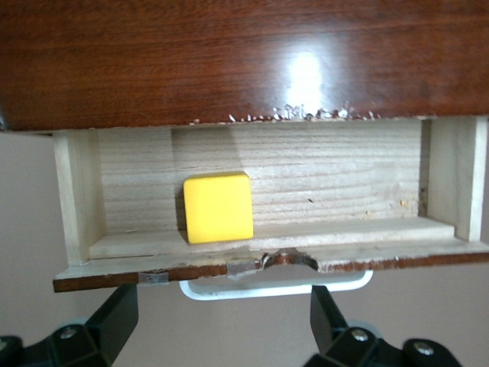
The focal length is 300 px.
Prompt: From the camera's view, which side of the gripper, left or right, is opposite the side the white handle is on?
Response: left

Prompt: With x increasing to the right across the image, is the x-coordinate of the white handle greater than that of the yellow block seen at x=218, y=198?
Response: yes

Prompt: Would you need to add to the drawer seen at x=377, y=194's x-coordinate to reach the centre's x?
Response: no

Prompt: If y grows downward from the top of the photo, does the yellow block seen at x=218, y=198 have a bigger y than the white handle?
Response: no

